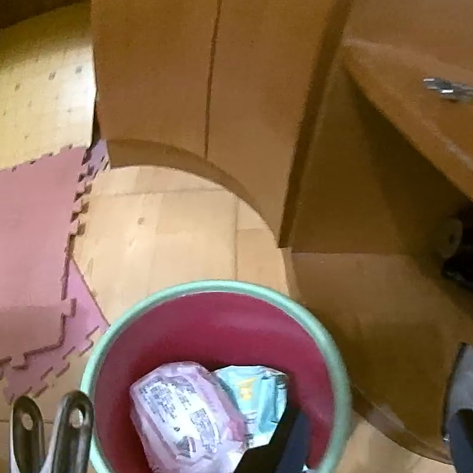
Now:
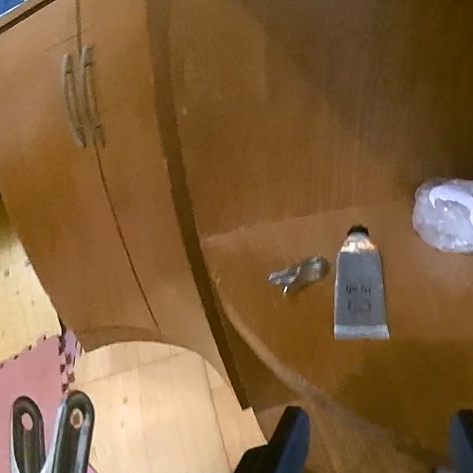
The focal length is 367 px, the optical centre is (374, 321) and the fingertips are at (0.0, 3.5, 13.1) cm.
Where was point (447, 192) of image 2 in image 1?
out of view
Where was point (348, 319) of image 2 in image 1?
out of view
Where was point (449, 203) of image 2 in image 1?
out of view
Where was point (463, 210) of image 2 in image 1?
out of view
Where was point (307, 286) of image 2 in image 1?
[457, 102]
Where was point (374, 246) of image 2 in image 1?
out of view
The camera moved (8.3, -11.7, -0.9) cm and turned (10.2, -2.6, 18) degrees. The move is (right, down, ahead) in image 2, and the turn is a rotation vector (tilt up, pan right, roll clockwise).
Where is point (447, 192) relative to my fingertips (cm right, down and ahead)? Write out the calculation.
In image 1: out of view, so can't triangulate
Depth by eye ≈ 32.5 cm
Right of the camera ≈ 6.9 cm
Down from the camera ≈ -12.1 cm
From the fingertips = (right, down, depth) − fingertips = (6.9, -12.1, 32.5) − (0.0, 3.5, 13.1) = (6.9, -15.6, 19.4) cm
Between the fingers? no
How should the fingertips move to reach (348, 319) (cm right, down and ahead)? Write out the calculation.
In image 1: out of view, so can't triangulate
Depth by eye ≈ 26.7 cm
Right of the camera = (x − centre x) × depth ÷ focal length = (348 − 374) × 26.7 ÷ 367 = -1.9 cm
Down from the camera = (y − centre y) × depth ÷ focal length = (319 − 321) × 26.7 ÷ 367 = -0.1 cm
From the fingertips = (right, down, depth) − fingertips = (-1.9, -0.1, 26.7) − (0.0, 3.5, 13.1) = (-1.9, -3.6, 13.6) cm
Between the fingers? no
